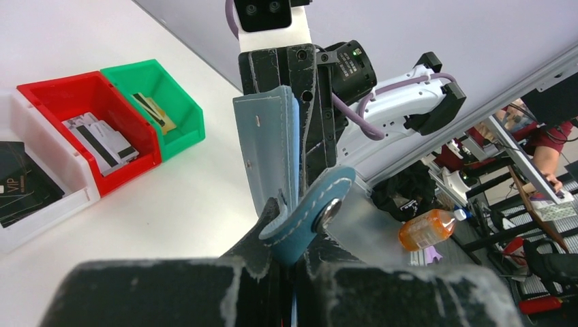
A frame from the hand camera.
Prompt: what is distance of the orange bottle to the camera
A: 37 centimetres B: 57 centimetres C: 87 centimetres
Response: C: 87 centimetres

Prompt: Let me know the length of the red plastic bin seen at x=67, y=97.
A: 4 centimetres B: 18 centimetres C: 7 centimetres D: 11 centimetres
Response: B: 18 centimetres

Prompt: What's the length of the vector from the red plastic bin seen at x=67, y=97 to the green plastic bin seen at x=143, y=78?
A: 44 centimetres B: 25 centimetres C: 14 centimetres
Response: C: 14 centimetres

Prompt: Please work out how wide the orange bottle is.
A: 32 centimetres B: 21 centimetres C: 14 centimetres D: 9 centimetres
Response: D: 9 centimetres

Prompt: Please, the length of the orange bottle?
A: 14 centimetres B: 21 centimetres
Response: B: 21 centimetres

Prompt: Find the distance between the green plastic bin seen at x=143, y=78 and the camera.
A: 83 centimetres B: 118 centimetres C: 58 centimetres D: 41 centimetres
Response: C: 58 centimetres

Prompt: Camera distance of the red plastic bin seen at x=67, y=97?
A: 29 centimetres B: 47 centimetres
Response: B: 47 centimetres

